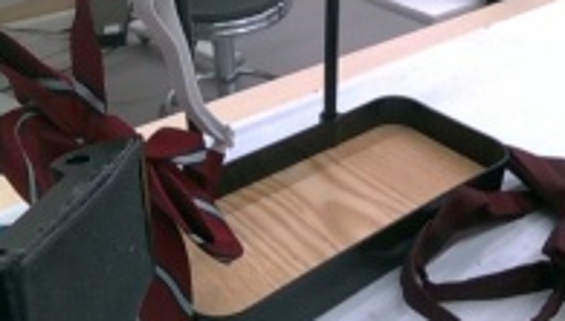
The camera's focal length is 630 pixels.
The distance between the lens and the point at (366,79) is 0.489 m.
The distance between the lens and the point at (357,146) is 0.391 m.
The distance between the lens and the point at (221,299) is 0.292 m.
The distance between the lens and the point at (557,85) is 0.465 m.
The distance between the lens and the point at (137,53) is 2.123 m.
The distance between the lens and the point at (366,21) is 2.261 m.
